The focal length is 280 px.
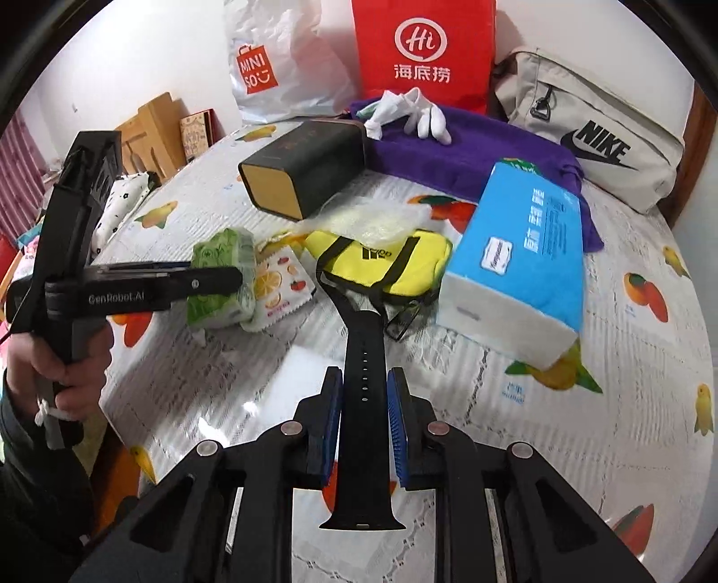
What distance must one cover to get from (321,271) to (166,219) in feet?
0.934

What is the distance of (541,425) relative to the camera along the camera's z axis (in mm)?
139

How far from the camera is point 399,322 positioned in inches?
7.37

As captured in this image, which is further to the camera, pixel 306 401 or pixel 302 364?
pixel 302 364

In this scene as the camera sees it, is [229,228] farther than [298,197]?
No

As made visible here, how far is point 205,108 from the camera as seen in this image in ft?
2.019

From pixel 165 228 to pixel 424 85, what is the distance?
458 millimetres

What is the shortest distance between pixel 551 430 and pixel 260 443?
17.2 centimetres

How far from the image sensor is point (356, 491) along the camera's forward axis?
8.2 cm

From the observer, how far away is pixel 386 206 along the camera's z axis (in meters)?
0.234

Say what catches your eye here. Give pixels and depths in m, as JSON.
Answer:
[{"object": "black watch strap", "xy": [364, 395], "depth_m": 0.116}, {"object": "blue tissue pack", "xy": [516, 265], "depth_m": 0.139}, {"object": "dark tin", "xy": [305, 166], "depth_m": 0.219}, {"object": "yellow pouch", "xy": [382, 265], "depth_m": 0.198}]

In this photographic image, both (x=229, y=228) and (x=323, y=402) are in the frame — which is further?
(x=229, y=228)

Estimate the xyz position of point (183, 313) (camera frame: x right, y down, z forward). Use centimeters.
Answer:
(-16.0, 0.7, 20.7)

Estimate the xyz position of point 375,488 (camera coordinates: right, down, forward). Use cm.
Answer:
(0.4, 6.5, 8.3)

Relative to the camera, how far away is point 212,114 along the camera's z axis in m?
0.630

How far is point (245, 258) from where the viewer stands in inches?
7.66

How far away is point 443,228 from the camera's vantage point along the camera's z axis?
0.241 m

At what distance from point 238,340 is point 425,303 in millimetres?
137
